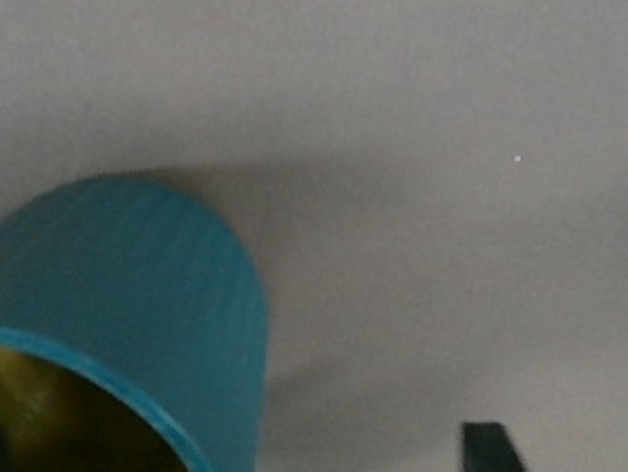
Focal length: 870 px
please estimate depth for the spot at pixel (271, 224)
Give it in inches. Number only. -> 8.3
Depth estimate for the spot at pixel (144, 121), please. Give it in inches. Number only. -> 8.0
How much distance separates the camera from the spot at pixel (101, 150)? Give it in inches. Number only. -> 8.1
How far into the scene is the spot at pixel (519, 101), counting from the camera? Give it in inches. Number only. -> 7.9
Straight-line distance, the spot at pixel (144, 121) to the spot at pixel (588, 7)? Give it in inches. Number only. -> 4.2
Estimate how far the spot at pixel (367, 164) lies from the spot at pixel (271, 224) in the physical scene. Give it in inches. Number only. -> 1.1
